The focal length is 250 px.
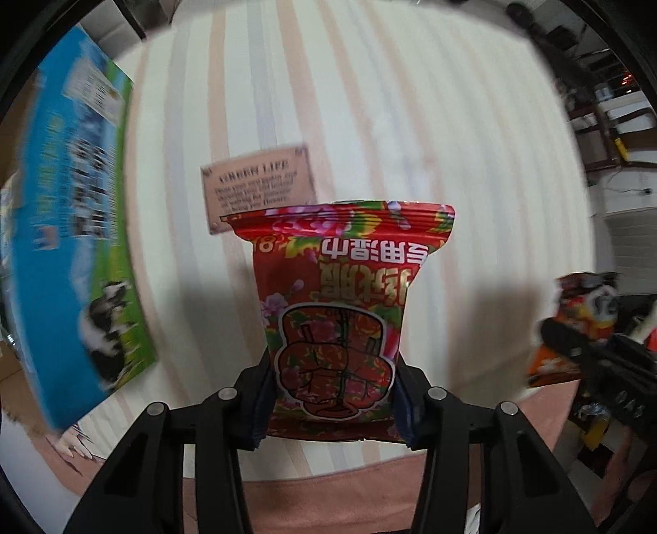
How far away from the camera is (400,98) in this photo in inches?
6.19

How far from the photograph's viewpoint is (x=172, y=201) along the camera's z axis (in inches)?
5.94

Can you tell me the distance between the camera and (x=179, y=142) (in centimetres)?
14.5

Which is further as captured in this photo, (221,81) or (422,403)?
(221,81)

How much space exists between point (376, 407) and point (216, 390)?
0.142m

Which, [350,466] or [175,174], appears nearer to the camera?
[175,174]

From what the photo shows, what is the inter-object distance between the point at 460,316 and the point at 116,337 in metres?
0.254

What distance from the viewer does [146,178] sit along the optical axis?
14.5 centimetres

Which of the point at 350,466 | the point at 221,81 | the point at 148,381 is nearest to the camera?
the point at 221,81

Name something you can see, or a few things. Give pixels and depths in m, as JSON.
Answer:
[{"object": "striped white tablecloth", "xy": [369, 123], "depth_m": 0.158}]

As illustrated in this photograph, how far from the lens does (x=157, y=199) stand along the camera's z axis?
149 millimetres

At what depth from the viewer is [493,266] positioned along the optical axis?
0.183 meters

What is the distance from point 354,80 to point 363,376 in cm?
20.1

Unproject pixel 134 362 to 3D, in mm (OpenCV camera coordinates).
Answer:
(-139, 59, 132)

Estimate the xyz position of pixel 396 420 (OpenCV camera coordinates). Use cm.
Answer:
(2.4, 5.2, 8.0)

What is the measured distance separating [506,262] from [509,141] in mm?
120

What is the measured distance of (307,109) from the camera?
15.2 cm

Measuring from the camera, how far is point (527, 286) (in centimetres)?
19.1
